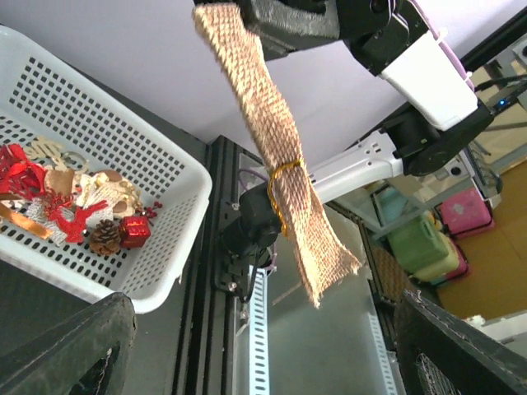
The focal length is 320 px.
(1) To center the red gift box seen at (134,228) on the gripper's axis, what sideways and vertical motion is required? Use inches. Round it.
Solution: Left 7 in, then down 6 in
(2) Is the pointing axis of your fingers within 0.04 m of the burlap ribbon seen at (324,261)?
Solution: Yes
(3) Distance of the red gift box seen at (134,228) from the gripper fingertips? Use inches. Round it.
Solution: 15 in
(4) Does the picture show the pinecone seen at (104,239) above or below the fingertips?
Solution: Above
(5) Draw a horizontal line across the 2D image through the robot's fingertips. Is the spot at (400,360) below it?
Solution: Yes
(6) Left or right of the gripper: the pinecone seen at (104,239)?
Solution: Left
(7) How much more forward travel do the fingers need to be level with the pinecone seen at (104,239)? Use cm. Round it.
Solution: 27 cm
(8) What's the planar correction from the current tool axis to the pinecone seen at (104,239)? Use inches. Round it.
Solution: Left 8 in, then down 6 in
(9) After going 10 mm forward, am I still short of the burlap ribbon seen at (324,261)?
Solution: Yes
